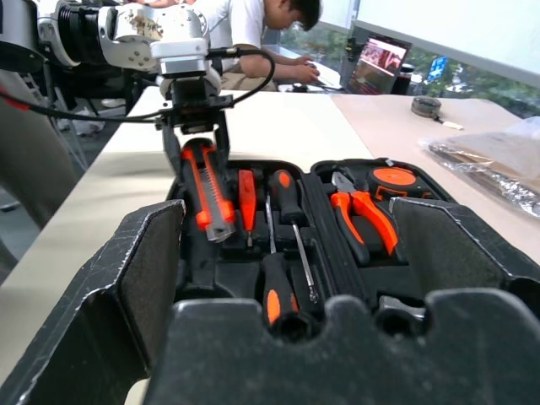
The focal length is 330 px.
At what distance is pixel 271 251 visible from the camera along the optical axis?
0.291 metres

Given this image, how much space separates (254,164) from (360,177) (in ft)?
0.421

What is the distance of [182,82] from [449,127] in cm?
57.7

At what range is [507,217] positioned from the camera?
399mm

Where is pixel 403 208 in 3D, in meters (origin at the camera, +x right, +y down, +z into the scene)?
(0.040, 0.002, 0.096)

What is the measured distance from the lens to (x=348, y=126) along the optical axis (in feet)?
2.039

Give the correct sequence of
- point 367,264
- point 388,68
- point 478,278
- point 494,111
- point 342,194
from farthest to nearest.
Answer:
point 388,68
point 494,111
point 342,194
point 367,264
point 478,278

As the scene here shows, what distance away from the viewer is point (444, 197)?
0.361 m

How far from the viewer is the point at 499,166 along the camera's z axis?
44.8cm

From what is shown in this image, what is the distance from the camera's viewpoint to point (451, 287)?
0.071 metres

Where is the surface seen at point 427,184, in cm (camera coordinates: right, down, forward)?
(18.8, -1.9, 38.3)

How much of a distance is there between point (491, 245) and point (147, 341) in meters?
0.070

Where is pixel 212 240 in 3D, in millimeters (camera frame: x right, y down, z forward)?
(-44, 33, 278)

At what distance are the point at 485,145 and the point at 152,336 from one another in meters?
0.579

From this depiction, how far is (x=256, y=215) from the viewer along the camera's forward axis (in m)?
0.331

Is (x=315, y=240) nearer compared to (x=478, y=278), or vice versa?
(x=478, y=278)

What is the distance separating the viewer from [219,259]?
11.21 inches

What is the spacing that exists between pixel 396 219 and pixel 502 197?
1.299ft

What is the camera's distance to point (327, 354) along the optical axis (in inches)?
1.70

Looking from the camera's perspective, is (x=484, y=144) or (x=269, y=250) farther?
(x=484, y=144)

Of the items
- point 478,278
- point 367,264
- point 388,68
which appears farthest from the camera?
point 388,68

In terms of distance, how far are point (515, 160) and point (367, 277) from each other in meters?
0.349

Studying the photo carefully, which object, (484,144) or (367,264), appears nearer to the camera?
(367,264)
